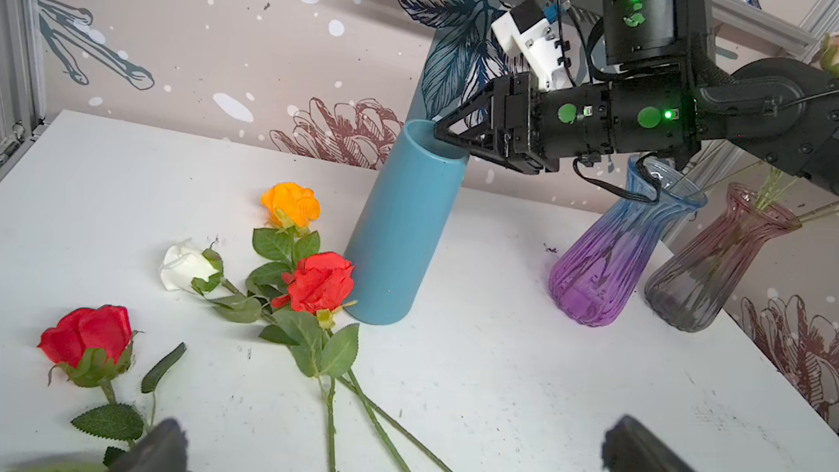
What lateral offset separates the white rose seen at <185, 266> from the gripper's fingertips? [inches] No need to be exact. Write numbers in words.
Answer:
eight inches left
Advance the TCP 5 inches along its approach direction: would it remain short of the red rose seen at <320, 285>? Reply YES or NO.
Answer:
YES
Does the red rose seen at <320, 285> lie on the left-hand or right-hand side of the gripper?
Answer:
left
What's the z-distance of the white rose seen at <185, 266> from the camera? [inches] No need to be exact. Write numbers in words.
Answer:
seventeen inches
